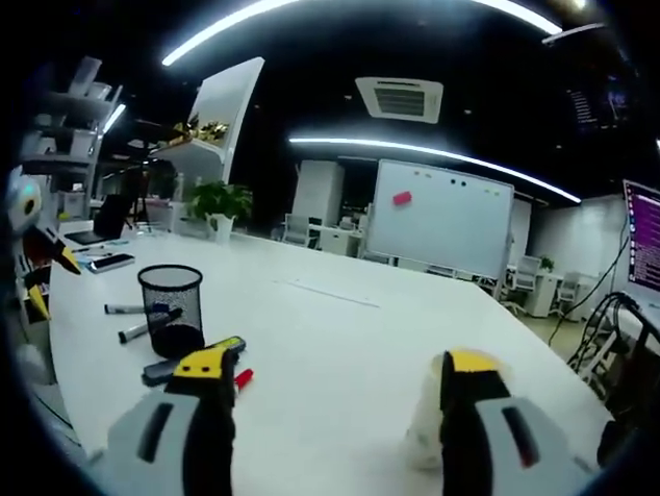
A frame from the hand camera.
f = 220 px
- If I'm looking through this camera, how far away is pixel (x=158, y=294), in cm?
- 17.4 centimeters
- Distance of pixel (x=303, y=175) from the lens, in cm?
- 599.3 centimeters
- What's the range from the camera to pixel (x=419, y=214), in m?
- 1.217 meters
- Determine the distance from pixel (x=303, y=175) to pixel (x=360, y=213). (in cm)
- 194.8 centimeters
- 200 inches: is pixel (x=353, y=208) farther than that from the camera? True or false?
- true
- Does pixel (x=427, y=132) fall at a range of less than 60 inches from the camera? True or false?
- false
